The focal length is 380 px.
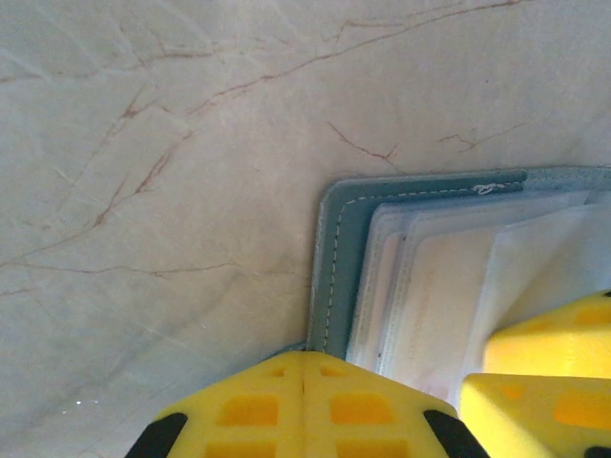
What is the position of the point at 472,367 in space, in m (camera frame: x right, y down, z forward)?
(0.053, 0.043, 0.115)

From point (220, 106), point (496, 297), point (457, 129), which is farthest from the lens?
point (496, 297)

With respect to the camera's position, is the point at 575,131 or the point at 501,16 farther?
the point at 575,131

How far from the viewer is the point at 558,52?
0.087 m

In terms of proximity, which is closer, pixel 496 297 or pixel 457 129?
pixel 457 129

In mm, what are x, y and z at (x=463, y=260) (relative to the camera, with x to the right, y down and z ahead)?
(42, 8, 97)

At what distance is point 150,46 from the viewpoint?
0.054 meters

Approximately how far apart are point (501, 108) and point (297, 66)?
0.173ft

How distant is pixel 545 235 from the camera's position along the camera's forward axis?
0.108 m

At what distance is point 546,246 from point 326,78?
87 millimetres

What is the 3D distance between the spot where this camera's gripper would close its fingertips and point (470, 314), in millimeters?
50

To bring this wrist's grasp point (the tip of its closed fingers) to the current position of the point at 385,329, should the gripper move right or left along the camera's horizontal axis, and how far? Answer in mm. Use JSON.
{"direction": "right", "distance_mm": 20}

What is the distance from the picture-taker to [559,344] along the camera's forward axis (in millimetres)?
99

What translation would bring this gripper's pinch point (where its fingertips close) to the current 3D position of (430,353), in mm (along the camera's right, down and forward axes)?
(35, -1, 11)

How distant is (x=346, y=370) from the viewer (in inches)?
3.10

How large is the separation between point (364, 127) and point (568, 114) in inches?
2.46

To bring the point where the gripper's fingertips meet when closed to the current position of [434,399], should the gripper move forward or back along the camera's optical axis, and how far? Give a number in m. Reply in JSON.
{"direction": "back", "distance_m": 0.026}

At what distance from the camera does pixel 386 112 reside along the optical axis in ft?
0.245

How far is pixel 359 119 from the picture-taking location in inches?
2.88

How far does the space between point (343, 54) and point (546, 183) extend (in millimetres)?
73

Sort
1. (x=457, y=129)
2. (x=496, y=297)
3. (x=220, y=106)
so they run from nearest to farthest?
(x=220, y=106)
(x=457, y=129)
(x=496, y=297)

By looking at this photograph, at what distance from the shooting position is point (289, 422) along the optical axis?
0.200 ft

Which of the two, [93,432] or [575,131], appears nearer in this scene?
[93,432]

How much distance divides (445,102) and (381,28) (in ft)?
0.074

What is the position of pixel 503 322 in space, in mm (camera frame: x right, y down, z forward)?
(62, 28, 114)

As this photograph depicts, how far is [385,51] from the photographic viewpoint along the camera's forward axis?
0.228 ft

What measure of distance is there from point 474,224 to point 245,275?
5.9cm
